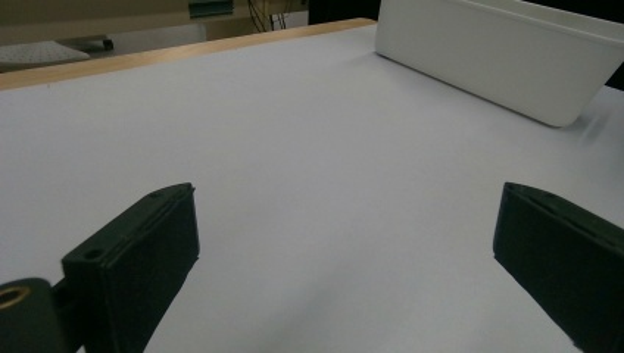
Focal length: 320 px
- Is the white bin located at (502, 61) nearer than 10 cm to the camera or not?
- no
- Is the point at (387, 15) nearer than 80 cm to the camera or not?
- yes
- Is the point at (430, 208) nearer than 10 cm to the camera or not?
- no
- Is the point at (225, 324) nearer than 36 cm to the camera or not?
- yes
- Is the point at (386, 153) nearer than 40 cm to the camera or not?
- yes
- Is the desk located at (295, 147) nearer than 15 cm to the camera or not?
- no
